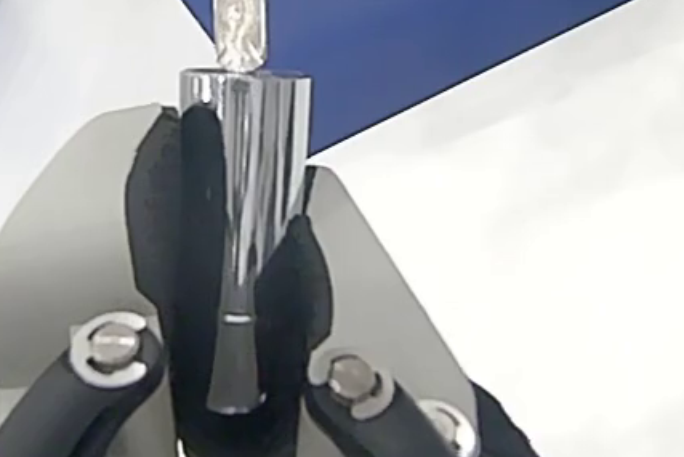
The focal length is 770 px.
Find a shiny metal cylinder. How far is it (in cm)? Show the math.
Pixel: (260, 113)
Edges: (245, 72), (245, 411)
Size in the image = 411 − 72 = 339 px
Actual size ≈ 4.9 cm
Distance = focal length × actual size ÷ size in the image = 770 × 4.9 ÷ 339 = 11.1 cm
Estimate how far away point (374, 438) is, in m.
0.08
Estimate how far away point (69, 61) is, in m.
3.19
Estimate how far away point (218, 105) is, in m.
0.11
